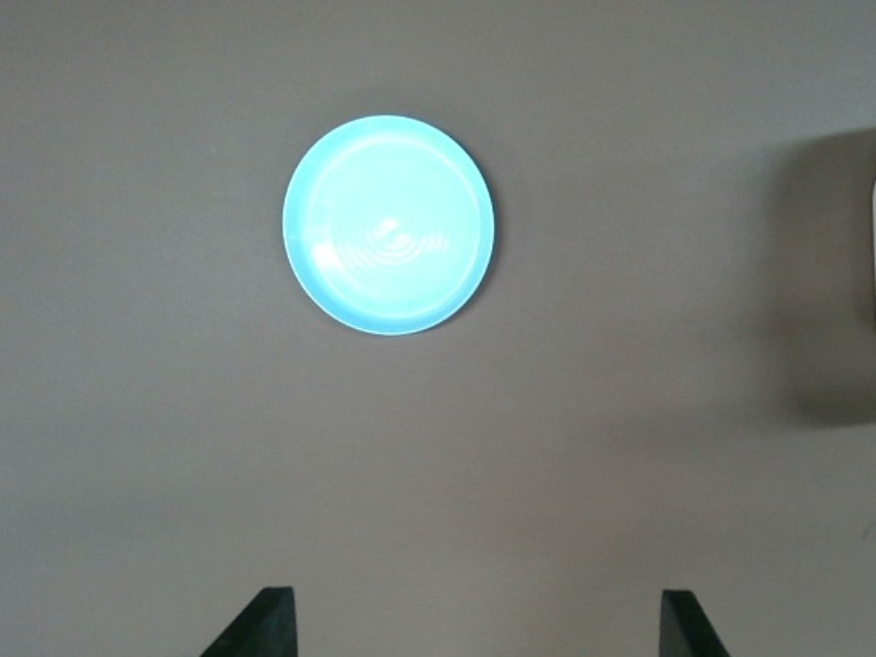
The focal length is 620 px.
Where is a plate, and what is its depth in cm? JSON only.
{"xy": [389, 208], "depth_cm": 54.5}
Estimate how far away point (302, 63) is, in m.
0.531
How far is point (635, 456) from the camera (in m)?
0.582
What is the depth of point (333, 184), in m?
0.541
